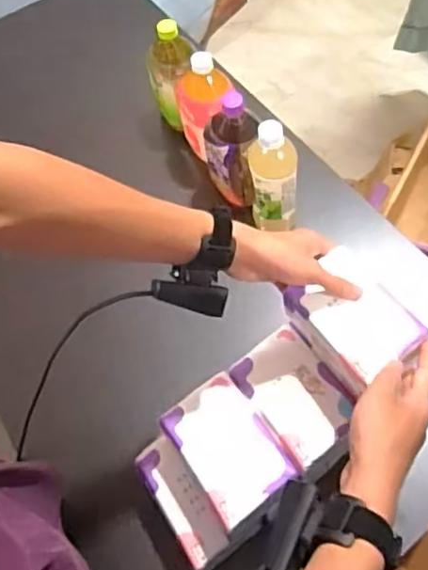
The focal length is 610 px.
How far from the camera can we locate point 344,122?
183.5 centimetres

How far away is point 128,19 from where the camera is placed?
1.164 m

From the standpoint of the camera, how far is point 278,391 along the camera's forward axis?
0.688 m

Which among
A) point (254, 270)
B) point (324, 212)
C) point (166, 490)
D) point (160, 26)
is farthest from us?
point (324, 212)

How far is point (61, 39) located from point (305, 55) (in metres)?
1.070

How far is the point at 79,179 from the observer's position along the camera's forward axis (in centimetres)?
46.9

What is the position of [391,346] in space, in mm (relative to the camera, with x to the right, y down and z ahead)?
(173, 54, 609)

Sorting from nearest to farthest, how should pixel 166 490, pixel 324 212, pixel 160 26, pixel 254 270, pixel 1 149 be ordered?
pixel 1 149, pixel 254 270, pixel 166 490, pixel 160 26, pixel 324 212

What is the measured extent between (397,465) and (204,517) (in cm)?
27.3

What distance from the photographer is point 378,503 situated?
1.597ft

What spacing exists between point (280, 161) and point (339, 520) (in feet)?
1.480

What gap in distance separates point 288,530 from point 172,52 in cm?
72.0

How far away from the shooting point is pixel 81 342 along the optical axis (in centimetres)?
94.0

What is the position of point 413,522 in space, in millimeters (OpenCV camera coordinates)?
(222, 252, 741)

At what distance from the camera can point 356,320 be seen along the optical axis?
24.63 inches

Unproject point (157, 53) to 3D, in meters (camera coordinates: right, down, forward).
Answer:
(-0.094, -0.384, 0.950)

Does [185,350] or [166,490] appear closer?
[166,490]

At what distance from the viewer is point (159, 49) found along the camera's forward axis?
94.6cm

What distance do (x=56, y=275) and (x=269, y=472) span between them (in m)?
0.456

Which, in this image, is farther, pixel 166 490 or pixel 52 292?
pixel 52 292

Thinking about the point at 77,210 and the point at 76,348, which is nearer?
the point at 77,210

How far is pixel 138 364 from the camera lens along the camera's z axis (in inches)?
36.88

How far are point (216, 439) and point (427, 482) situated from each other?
0.875 ft
